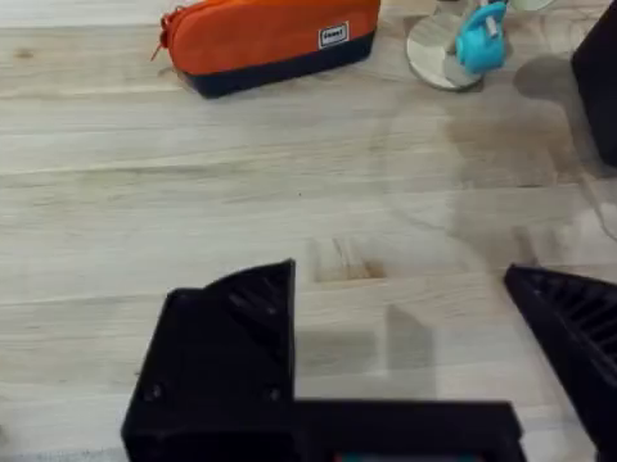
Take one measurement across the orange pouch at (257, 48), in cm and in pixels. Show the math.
Real size ≈ 22.9 cm
Edges: (169, 48), (370, 48)
Size in the image = 370 - 169 = 201 px
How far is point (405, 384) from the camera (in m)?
0.460
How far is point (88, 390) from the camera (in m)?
0.446
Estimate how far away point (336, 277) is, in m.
0.485
